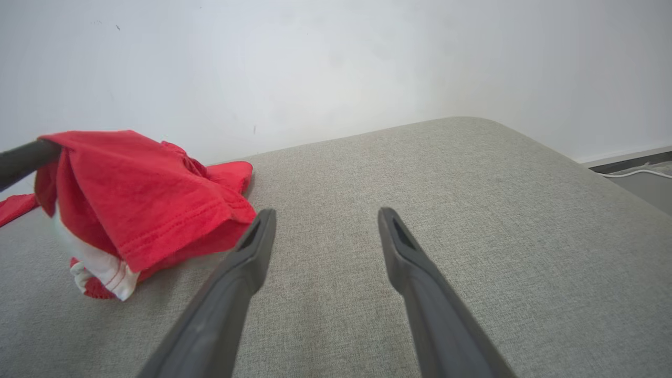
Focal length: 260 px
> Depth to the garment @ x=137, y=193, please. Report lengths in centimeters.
14.6
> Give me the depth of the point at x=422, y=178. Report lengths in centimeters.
29.8
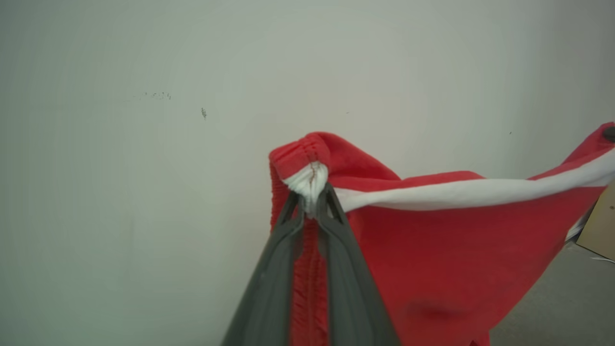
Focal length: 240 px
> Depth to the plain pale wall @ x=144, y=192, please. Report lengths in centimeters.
22.9
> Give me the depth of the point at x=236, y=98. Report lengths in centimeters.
23.9
